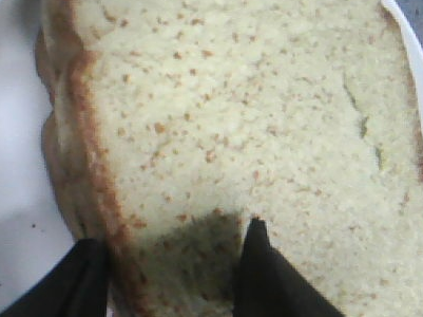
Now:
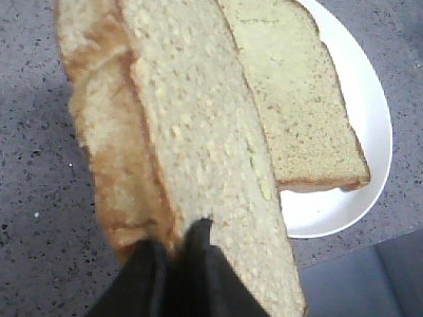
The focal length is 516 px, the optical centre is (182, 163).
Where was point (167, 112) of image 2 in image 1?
moved
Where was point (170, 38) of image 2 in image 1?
moved
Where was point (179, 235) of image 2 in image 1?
moved
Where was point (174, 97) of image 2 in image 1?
moved
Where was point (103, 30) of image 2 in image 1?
moved
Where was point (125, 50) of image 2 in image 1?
moved
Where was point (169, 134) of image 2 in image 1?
moved
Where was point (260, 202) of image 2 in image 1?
moved
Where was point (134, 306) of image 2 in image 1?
on the gripper
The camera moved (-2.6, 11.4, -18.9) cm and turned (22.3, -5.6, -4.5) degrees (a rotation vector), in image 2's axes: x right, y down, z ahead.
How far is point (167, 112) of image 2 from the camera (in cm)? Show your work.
Match in image 1: it moved, so can't triangulate
Estimated depth ≈ 12.6 cm
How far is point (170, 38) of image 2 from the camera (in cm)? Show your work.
Match in image 1: it moved, so can't triangulate
Estimated depth ≈ 13.6 cm
